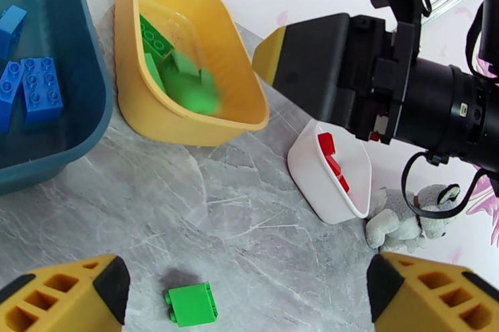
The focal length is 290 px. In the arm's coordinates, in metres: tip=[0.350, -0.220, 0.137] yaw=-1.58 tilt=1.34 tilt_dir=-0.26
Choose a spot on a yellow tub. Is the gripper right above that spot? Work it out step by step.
Yellow tub: pixel (189, 15)
Going straight down, the gripper lands at: (118, 293)
Error right in the image ≈ -0.017 m (measured parallel to the ground, though from here the point appears right of the landing spot)
Error up in the image ≈ 0.368 m
Image right, in the arm's axes = (cos(yaw), sin(yaw)) = (cos(-1.58), sin(-1.58)) = (-0.009, -1.000)
Image up, in the arm's axes = (-sin(yaw), cos(yaw)) = (1.000, -0.009)
Move = error right · image right + error up · image up = -0.017 · (-0.009, -1.000) + 0.368 · (1.000, -0.009) = (0.368, 0.014) m
New position = tip + move = (0.350, -0.220) + (0.368, 0.014) = (0.718, -0.206) m
Distance to move = √(0.368² + 0.014²) = 0.368 m
Lined up (within 0.02 m)? 0.368 ≥ 0.02, so no
